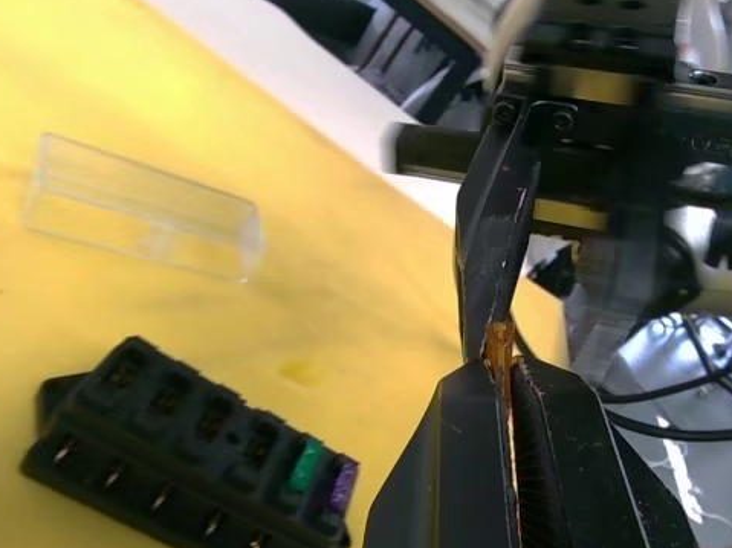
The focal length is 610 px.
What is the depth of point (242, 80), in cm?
42.6
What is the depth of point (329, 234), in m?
0.348
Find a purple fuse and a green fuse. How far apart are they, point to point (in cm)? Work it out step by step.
Purple fuse: at (346, 478), depth ~ 19.4 cm
Green fuse: at (298, 481), depth ~ 18.3 cm
Difference in the image plane ~ 1.3 cm
Depth difference = 19.4 - 18.3 = 1.1 cm
Straight-line distance = sqrt(difference in the image plane**2 + depth difference**2) = sqrt(1.3**2 + 1.1**2) = 1.7 cm
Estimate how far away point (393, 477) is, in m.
0.068
